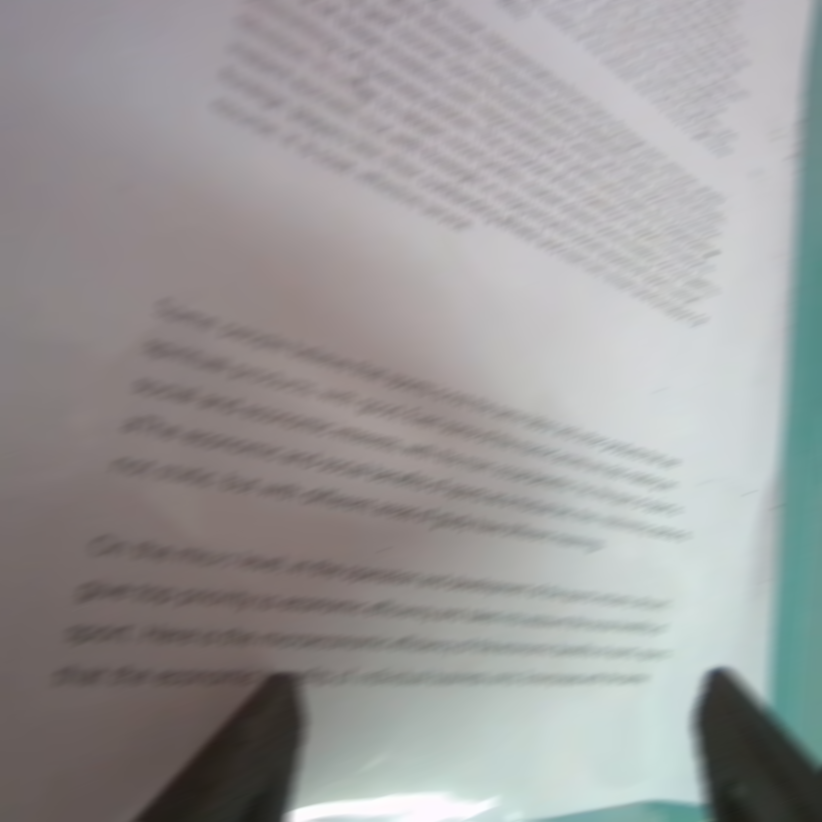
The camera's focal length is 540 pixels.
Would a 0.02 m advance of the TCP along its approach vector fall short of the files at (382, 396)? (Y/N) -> Y
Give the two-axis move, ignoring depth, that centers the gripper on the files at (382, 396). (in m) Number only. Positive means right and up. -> (-0.022, 0.037)
